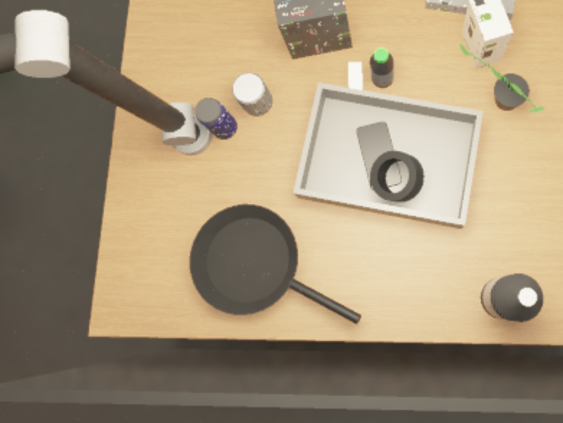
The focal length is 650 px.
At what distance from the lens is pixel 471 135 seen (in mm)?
1465

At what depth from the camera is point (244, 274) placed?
4.984 ft

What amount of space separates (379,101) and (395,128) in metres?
0.08

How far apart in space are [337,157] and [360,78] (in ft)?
0.65

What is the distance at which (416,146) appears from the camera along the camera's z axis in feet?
4.89

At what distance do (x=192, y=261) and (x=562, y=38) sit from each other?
1.01 meters

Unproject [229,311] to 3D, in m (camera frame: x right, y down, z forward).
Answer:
(-0.106, 0.211, 1.474)

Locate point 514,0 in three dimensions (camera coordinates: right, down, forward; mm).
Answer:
(553, -501, 1460)

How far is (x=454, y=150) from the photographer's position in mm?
1474

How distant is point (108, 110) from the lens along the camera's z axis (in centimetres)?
229.7

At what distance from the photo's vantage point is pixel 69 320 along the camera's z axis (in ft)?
7.27

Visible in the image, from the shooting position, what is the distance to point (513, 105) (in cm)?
139.5

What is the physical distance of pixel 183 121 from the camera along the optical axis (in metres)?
1.44

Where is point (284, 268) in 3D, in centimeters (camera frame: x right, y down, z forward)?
(1.0, 12.5, 150.5)

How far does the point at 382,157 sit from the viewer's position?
4.700ft
